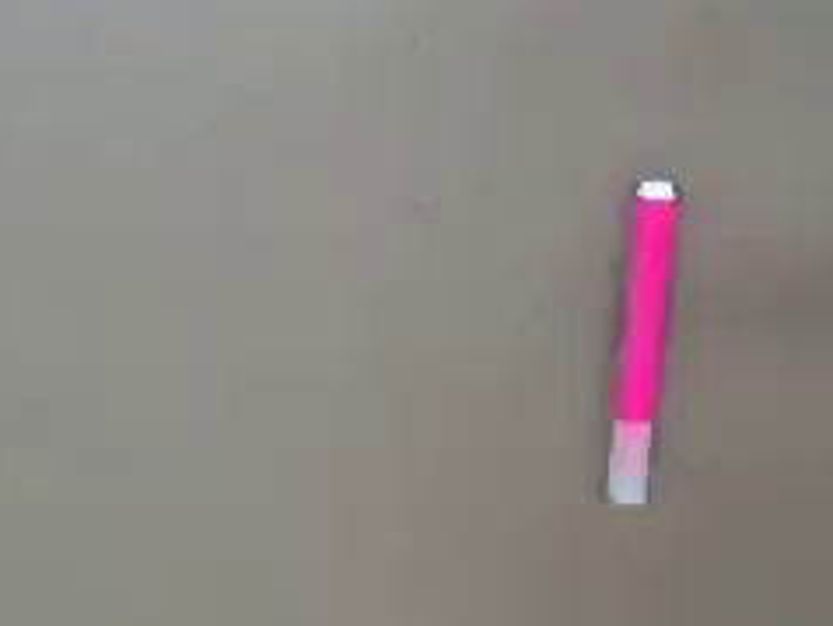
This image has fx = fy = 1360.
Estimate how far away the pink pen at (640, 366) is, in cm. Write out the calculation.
Physical size ≈ 13.5 cm
Edges: (626, 506), (660, 179)
Apparent size = √((660 − 626)² + (506 − 179)²) = 329 px
Distance = focal length × physical size / apparent size = 1360 × 13.5 / 329 = 55.8 cm
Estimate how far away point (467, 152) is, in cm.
53.2
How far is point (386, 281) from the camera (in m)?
0.55
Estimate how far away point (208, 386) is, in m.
0.56
